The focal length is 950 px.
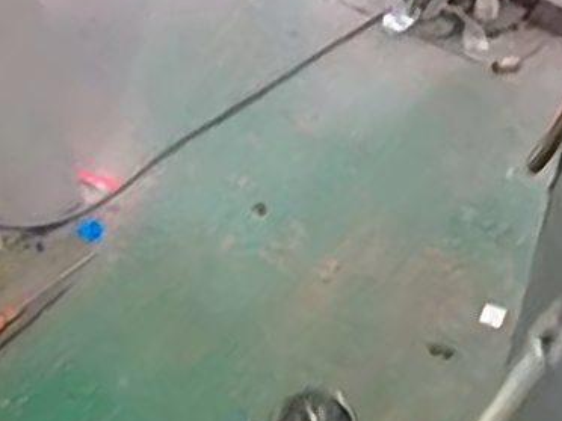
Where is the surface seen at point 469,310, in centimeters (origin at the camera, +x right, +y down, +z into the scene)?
(41.4, 22.4, 210.4)

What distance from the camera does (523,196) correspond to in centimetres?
211.4

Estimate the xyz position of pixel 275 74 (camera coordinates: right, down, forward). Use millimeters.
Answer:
(-18, -385, 2771)

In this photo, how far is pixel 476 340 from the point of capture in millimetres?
2050

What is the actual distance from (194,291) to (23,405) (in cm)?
43.3

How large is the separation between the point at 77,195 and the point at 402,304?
0.783m

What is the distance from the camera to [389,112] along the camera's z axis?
102.98 inches

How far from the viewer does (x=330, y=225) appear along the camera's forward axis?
226.4 centimetres

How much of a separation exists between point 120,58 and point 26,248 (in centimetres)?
81.6

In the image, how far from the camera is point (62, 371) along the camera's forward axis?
1.896m

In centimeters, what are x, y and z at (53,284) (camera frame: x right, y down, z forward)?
(-51.0, 16.8, 209.9)

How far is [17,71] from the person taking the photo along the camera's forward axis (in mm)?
1928

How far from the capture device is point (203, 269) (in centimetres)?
209.4

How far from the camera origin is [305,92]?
270.0 cm

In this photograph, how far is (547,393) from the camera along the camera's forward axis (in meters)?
1.621

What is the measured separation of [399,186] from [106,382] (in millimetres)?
899
